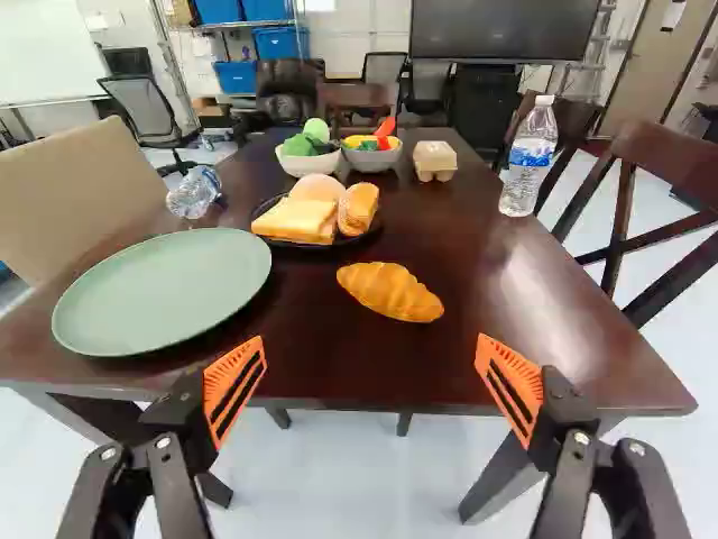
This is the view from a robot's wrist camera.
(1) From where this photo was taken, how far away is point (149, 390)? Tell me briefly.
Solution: Point (149, 390) lies at roughly 25.4 centimeters from the camera.
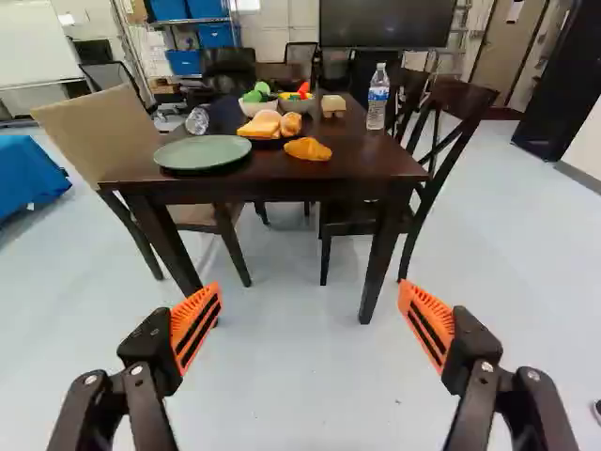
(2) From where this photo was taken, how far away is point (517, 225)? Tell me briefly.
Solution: Point (517, 225) lies at roughly 152.7 centimeters from the camera.
